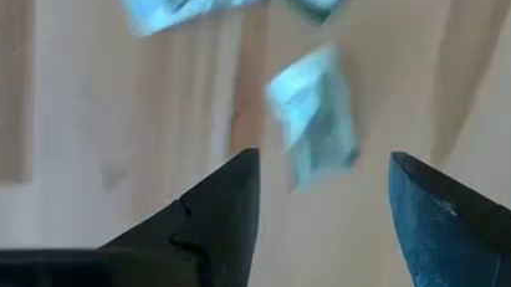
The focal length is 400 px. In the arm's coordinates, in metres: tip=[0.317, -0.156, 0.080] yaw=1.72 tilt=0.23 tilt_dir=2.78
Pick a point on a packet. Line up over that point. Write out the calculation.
Packet: pixel (308, 88)
Where the gripper would land: (296, 119)
Gap right in the picture ~ 0.005 m
Gap up in the picture ~ 0.014 m
Picture right, in the arm's axes = (cos(yaw), sin(yaw)) = (cos(1.72), sin(1.72)) = (-0.149, 0.989)
Picture up, in the arm's axes = (-sin(yaw), cos(yaw)) = (-0.989, -0.149)
Move = gap right * picture right + gap up * picture up = 0.005 * (-0.149, 0.989) + 0.014 * (-0.989, -0.149) = (-0.015, 0.003) m
Target = tip + move = (0.317, -0.156) + (-0.015, 0.003) = (0.302, -0.153) m
Length of the move = sqrt((-0.015)**2 + 0.003**2) = 0.015 m
Lined up before the move (within 0.02 m)? 0.015 < 0.02, so yes
